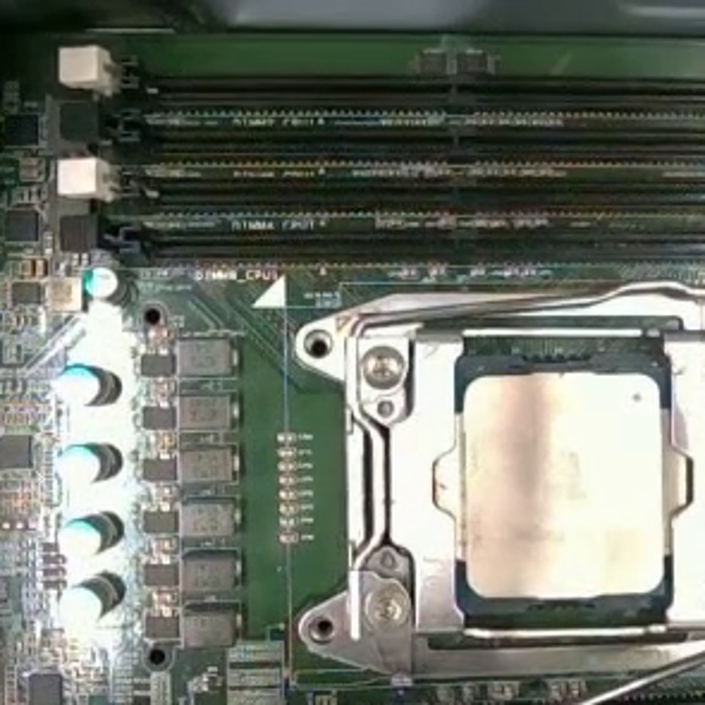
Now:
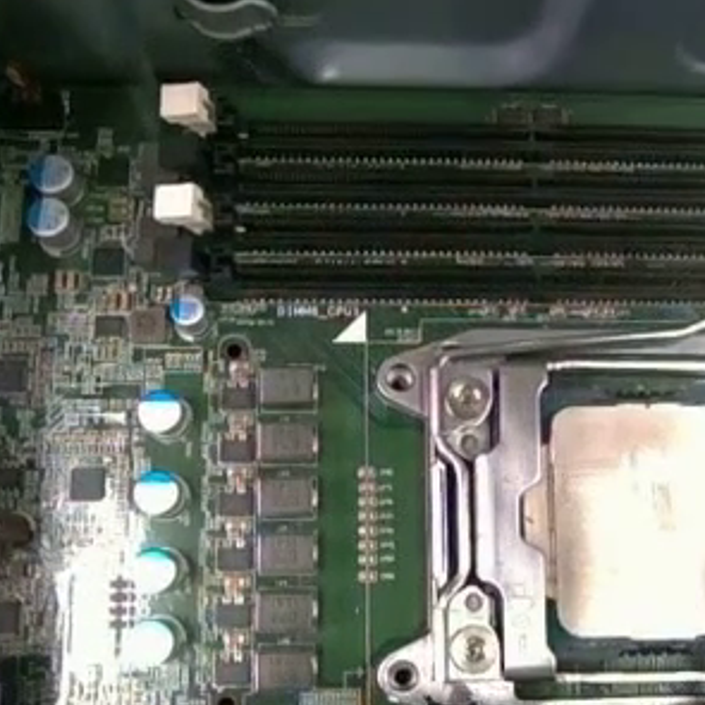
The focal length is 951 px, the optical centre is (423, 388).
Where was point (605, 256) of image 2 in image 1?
[528, 216]
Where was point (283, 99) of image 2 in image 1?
[195, 46]
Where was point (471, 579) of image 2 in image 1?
[386, 541]
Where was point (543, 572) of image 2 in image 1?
[454, 536]
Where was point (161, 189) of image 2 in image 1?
[63, 164]
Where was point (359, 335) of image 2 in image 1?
[278, 300]
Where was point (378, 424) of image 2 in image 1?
[298, 389]
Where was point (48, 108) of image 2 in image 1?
out of view
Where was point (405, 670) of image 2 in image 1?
[324, 624]
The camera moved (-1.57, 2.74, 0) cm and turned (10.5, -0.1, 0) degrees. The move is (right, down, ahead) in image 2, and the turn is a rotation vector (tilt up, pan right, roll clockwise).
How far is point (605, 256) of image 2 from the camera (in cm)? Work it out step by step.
Match in image 1: (528, 216)
Lens distortion: small
Corrected for the turn = (528, 216) rotated by (-10.5, 0.1, 0) degrees = (528, 392)
Disparity in y = 392 - 256 = 136 px
Pixels from centre = 392 - 388 = 4 px
Depth = (focal length * move down - pixels from centre * move ahead) / disparity = (951 * 2.74 - 4 * 0) / 136 = (2605.74 - 0) / 136 = 2605.74 / 136 = 19.2 cm
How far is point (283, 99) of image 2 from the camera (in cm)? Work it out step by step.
Match in image 1: (195, 46)
Lens distortion: small
Corrected for the turn = (195, 46) rotated by (-10.5, 0.1, 0) degrees = (207, 233)
Disparity in y = 233 - 99 = 134 px
Pixels from centre = 233 - 388 = -155 px
Depth = (focal length * move down - pixels from centre * move ahead) / disparity = (951 * 2.74 - (-155) * 0) / 134 = (2605.74 - 0) / 134 = 2605.74 / 134 = 19.4 cm
